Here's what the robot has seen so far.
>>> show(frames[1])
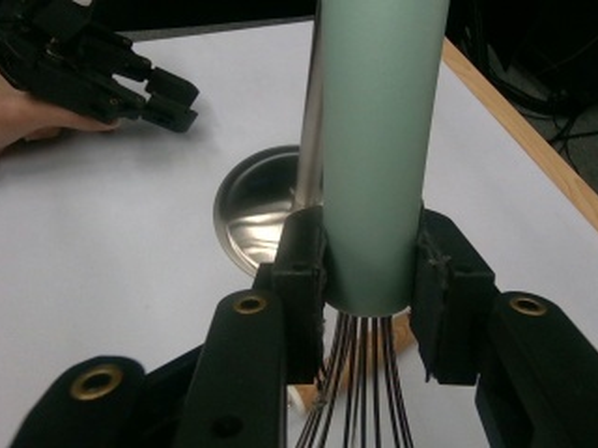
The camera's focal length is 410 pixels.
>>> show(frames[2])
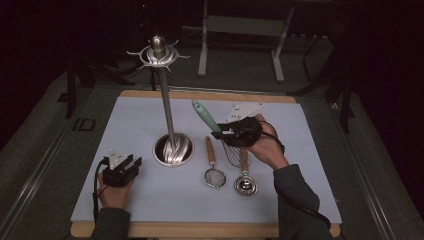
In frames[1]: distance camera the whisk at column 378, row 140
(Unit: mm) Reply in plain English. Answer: From where the picture was taken, the whisk at column 378, row 140 is about 82 mm away.
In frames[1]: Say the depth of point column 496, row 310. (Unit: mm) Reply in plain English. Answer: The range from the camera to point column 496, row 310 is 69 mm.
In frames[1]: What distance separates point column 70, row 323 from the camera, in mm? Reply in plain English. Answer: In camera coordinates, point column 70, row 323 has a depth of 278 mm.
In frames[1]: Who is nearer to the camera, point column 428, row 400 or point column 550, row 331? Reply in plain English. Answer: Looking at point column 428, row 400 and point column 550, row 331, what sits nearer the lens is point column 550, row 331.
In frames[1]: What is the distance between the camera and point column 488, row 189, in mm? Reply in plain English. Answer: By my estimate, point column 488, row 189 is 374 mm from the camera.
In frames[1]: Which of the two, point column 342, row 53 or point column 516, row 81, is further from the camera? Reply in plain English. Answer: Ranking point column 342, row 53 and point column 516, row 81 by depth, the farther comes out as point column 516, row 81.
